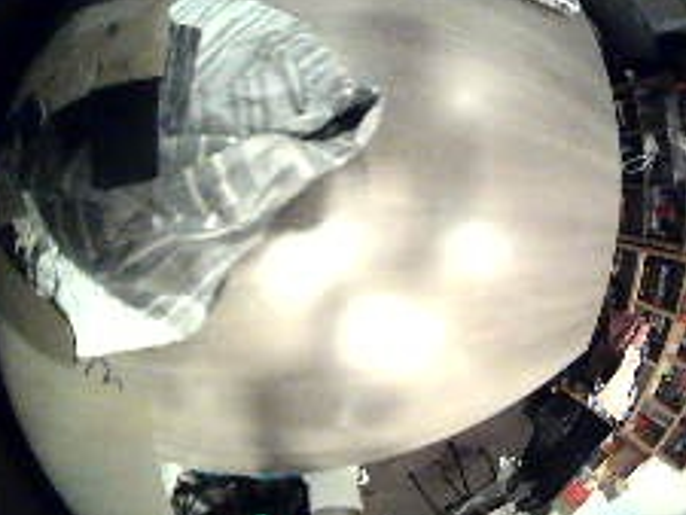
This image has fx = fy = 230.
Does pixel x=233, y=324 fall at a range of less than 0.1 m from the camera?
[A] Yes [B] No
[B]
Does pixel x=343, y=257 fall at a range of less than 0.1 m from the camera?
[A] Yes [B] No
[B]
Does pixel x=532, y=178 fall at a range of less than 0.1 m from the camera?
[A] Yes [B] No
[B]
